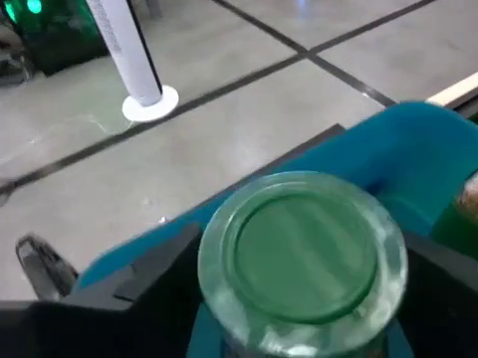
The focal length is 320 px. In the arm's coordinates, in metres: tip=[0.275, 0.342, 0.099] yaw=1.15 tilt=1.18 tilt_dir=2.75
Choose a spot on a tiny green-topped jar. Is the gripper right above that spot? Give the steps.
Tiny green-topped jar: at (302, 257)
Going straight down, the gripper lands at: (289, 238)
Error right in the picture ≈ 0.001 m
Error up in the picture ≈ -0.025 m
Picture right, in the arm's axes = (cos(yaw), sin(yaw)) = (cos(1.15), sin(1.15)) = (0.408, 0.913)
Picture up, in the arm's axes = (-sin(yaw), cos(yaw)) = (-0.913, 0.408)
Move = error right × picture right + error up × picture up = 0.001 × (0.408, 0.913) + (-0.025) × (-0.913, 0.408) = (0.023, -0.009) m
New position = tip + move = (0.275, 0.342) + (0.023, -0.009) = (0.298, 0.333) m
Distance to move = √(0.023² + (-0.009)²) = 0.025 m
Lined up (within 0.02 m)? 0.025 ≥ 0.02, so no
